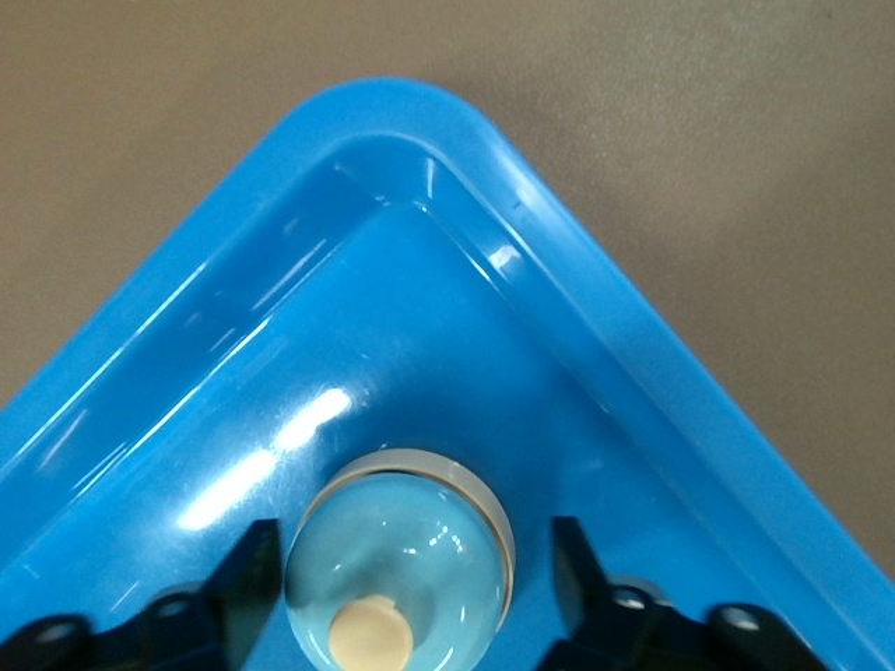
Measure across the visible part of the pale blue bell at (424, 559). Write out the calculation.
Actual span ~ 6.4 cm
Endpoints: (288, 559), (515, 559)
Span in the image = 515 - 288 = 227 px
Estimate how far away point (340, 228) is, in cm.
15.1
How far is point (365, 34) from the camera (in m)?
0.155
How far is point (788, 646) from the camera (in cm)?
9.3
